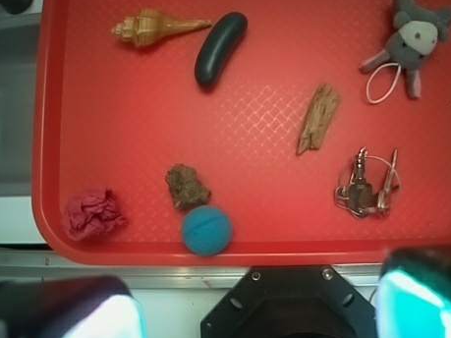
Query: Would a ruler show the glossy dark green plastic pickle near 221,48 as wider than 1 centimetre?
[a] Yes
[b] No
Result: a
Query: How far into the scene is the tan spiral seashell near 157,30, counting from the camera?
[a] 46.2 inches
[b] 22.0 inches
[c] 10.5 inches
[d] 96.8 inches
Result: c
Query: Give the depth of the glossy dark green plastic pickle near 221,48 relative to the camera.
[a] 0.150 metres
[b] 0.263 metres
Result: b
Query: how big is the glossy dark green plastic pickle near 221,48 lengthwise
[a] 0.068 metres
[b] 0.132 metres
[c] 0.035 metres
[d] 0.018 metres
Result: a
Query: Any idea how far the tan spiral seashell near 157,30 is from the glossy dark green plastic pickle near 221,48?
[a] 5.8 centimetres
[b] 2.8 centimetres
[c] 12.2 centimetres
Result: a
